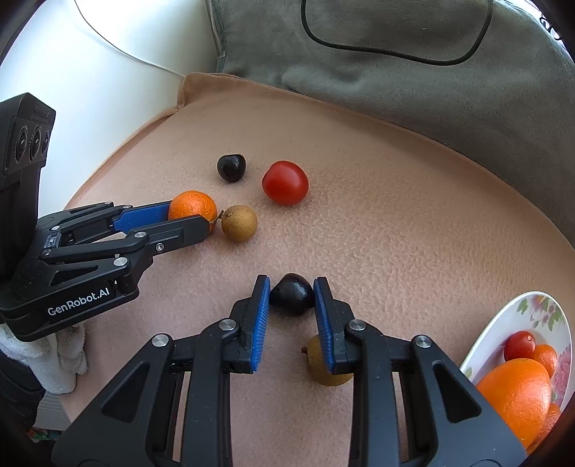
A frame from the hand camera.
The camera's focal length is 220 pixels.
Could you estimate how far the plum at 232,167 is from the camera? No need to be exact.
In camera coordinates, the plum at 232,167 has a depth of 0.18 m.
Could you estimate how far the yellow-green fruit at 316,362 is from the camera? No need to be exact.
In camera coordinates, the yellow-green fruit at 316,362 has a depth of 0.09 m.
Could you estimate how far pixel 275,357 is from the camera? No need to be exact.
In camera coordinates, pixel 275,357 has a depth of 0.11 m.
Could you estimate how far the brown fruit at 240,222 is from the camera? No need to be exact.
In camera coordinates, the brown fruit at 240,222 has a depth of 0.14 m.
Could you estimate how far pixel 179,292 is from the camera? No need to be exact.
In camera coordinates, pixel 179,292 has a depth of 0.14 m.
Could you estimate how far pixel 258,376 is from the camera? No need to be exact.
In camera coordinates, pixel 258,376 has a depth of 0.10 m.
